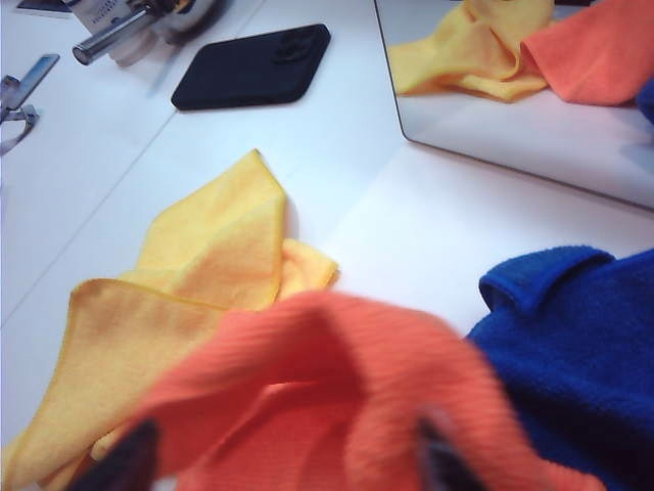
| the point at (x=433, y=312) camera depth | 0.24 m |
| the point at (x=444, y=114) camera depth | 0.27 m |
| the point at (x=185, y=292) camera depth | 0.28 m |
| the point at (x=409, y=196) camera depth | 0.28 m |
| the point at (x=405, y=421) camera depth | 0.11 m |
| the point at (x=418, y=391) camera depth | 0.11 m |
